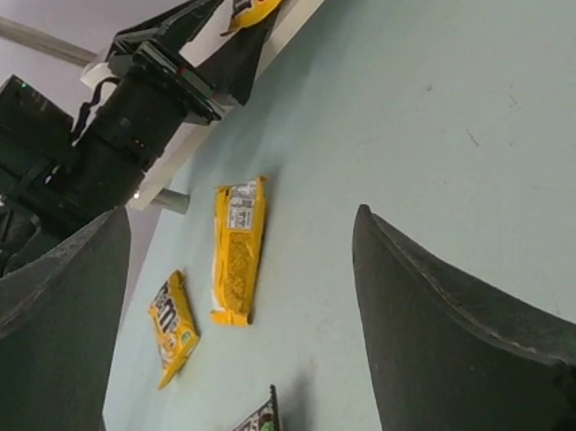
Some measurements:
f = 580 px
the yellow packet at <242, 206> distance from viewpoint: 49 centimeters.
